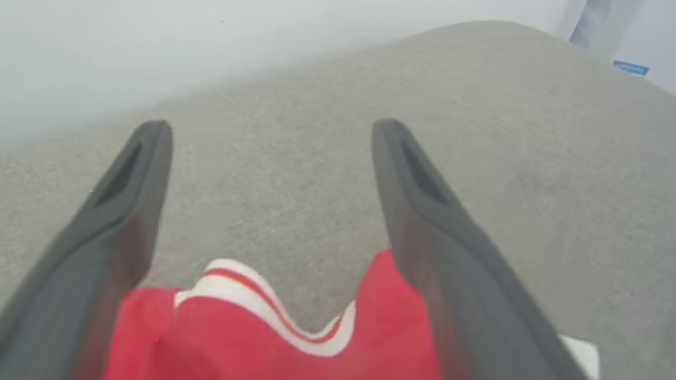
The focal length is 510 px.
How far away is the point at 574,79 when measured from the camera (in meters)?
0.52

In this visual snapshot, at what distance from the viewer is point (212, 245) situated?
29.5 centimetres

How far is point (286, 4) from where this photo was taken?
0.54 metres

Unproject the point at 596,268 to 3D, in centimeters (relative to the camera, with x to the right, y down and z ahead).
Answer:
(15.3, 4.5, 32.5)

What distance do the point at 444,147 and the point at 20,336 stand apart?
36.0 centimetres

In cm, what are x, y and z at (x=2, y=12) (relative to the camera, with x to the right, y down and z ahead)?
(-28.1, -14.6, 38.4)

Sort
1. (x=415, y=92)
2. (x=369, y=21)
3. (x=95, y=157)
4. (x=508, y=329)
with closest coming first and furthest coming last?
(x=508, y=329) → (x=95, y=157) → (x=415, y=92) → (x=369, y=21)

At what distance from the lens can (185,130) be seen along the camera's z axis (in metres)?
0.38

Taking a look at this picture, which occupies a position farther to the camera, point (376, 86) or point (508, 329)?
point (376, 86)

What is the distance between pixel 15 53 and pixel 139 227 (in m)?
0.43

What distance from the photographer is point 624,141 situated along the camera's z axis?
43.8cm

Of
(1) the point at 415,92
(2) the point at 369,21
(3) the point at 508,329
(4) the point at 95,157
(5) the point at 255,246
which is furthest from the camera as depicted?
(2) the point at 369,21

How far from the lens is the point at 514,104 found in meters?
0.47

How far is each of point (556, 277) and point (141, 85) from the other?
1.328 ft

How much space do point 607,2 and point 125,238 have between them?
1.01 m

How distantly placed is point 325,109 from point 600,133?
0.23 metres

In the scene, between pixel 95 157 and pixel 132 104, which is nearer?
pixel 95 157

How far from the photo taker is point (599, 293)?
0.31 meters

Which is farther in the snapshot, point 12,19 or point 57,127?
point 57,127

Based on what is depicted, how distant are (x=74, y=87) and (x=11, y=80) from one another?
0.06 meters

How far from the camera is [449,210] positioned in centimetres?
8.4

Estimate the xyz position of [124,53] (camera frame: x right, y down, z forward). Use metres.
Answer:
(-0.208, -0.132, 0.468)

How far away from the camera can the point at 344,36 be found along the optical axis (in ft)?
2.00
